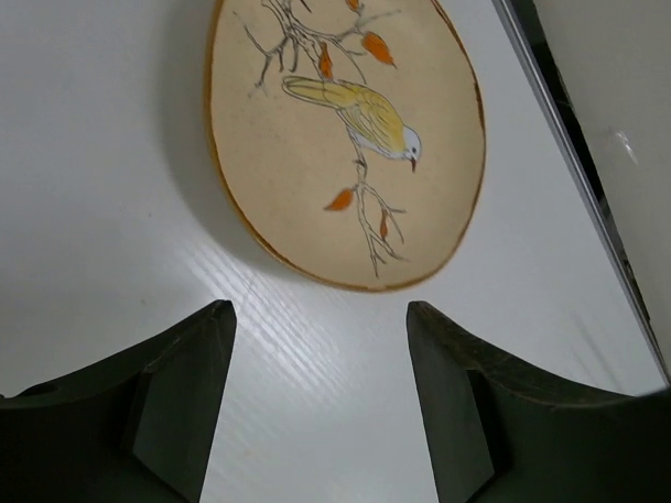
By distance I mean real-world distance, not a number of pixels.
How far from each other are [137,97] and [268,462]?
0.192 meters

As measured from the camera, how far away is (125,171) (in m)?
0.190

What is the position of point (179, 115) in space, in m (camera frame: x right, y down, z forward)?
(-0.074, -0.064, 0.204)

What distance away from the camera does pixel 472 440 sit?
0.264 ft

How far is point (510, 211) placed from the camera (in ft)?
1.179

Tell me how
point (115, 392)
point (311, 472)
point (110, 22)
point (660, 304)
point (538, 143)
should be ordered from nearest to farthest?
point (115, 392) < point (110, 22) < point (311, 472) < point (538, 143) < point (660, 304)

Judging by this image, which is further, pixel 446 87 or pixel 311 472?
pixel 446 87

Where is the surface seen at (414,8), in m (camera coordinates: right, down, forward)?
(0.050, -0.154, 0.274)

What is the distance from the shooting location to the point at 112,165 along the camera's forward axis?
0.188 metres

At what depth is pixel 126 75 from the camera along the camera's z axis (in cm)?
19.2

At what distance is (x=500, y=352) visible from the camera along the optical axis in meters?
0.095

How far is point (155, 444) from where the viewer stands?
87 millimetres

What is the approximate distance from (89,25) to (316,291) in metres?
0.164

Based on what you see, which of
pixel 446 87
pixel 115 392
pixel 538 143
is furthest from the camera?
pixel 538 143

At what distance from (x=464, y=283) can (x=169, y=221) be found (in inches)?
8.51

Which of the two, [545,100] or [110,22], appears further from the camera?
[545,100]

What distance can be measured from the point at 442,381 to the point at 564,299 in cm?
36.3

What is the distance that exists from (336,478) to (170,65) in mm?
240

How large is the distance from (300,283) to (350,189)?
61 millimetres

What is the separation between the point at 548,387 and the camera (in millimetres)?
72

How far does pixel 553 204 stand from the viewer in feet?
1.313

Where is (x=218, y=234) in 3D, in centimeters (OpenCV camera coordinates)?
(-5.8, -0.8, 21.4)
